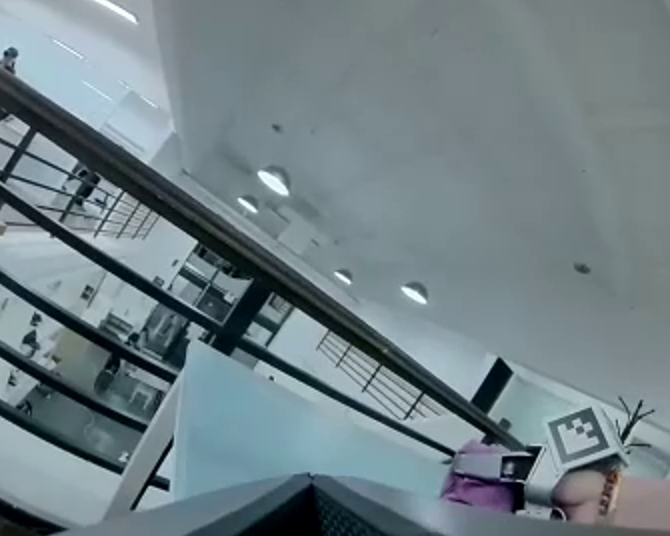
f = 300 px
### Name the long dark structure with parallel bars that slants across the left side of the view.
It is a railing.

### From the camera's point of view, how much farther is point [115, 307] than the spot near [475, 489], in cm? Digits only.
531

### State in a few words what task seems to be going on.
Handling a purple item

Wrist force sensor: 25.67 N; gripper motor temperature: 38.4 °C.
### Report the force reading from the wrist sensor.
The wrist force sensor reads 25.67 N.

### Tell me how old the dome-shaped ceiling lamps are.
I can't tell the age of the lamps from a photo.

